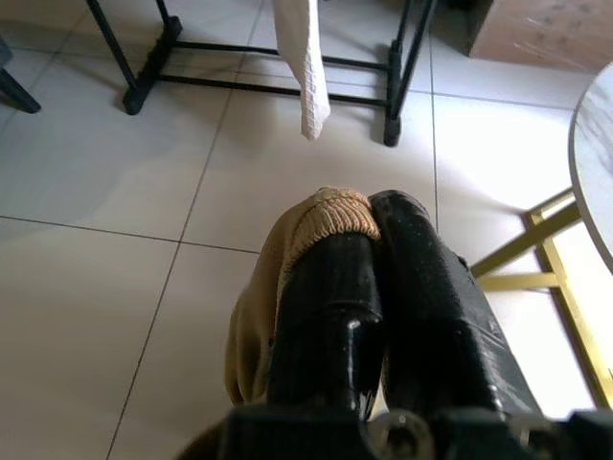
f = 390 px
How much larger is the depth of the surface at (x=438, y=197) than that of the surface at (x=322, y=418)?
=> 82.0 cm
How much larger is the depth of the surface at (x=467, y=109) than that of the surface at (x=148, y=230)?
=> 18.5 cm
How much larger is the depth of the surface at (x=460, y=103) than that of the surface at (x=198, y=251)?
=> 21.2 cm
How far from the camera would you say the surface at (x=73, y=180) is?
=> 88.9 cm
